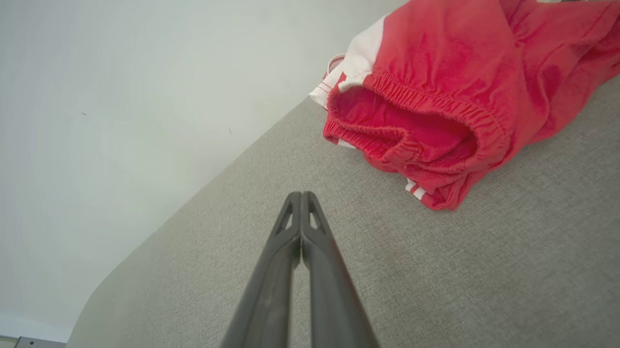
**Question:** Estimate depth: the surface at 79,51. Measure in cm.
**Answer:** I'd say 40.5 cm.

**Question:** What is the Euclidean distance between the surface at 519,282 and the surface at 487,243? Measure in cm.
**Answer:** It's about 2.4 cm.

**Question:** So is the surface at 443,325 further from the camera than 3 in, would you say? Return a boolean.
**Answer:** true

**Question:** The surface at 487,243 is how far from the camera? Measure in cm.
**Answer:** That's 13.8 cm.

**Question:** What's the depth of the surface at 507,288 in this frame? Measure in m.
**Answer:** About 0.121 m from the camera.

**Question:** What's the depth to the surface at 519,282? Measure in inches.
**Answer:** 4.7 in or so.

